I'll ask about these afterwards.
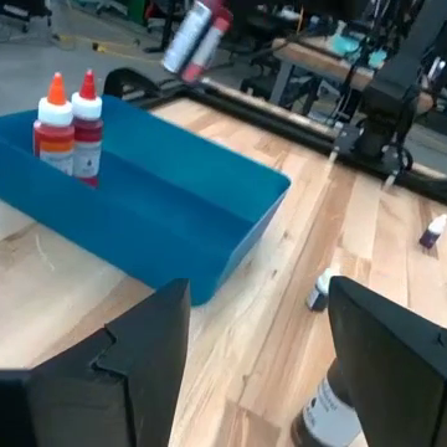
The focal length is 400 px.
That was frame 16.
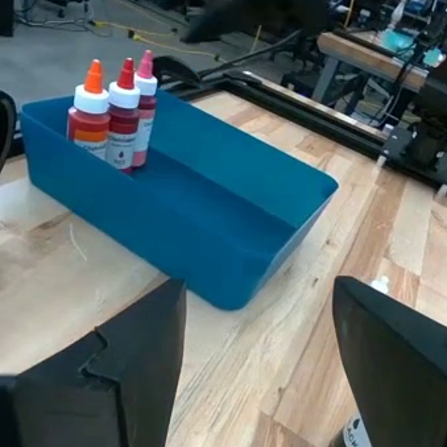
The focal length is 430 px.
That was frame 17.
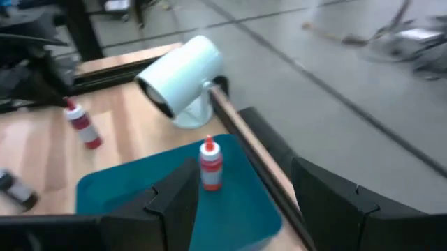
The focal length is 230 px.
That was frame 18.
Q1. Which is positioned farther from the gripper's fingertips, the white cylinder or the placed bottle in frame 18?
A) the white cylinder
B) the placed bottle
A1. A) the white cylinder

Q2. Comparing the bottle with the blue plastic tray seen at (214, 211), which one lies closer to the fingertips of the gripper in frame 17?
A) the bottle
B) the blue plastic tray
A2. A) the bottle

